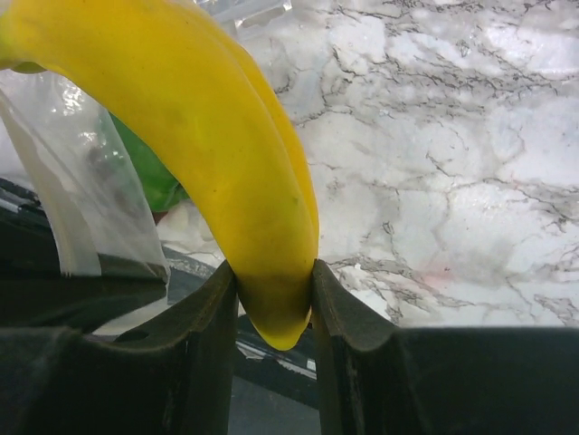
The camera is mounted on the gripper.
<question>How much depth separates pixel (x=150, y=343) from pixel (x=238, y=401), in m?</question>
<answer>around 0.415 metres</answer>
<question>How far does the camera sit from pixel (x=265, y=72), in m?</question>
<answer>around 0.288 metres</answer>
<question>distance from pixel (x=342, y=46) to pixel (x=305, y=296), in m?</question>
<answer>around 0.209 metres</answer>
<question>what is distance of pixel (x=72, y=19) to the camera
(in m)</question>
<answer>around 0.087 metres</answer>
